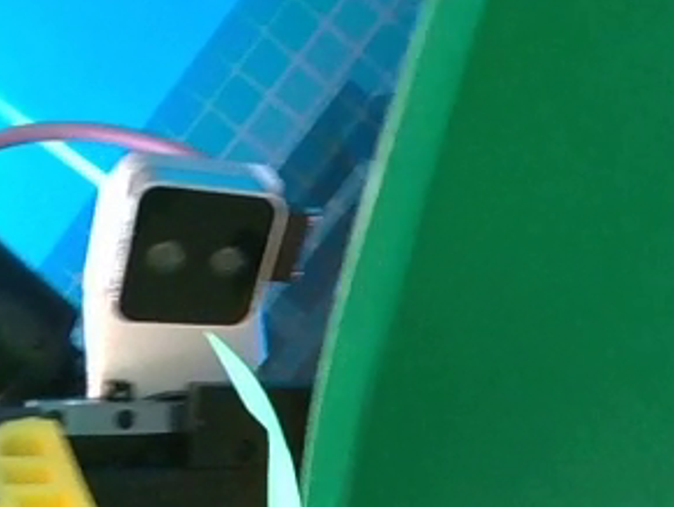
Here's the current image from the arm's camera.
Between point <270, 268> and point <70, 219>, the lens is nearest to point <270, 268>.
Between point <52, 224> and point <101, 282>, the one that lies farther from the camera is point <52, 224>.
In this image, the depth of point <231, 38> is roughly 76.8cm.
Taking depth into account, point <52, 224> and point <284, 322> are 22.4cm apart.
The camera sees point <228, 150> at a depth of 78.5cm.
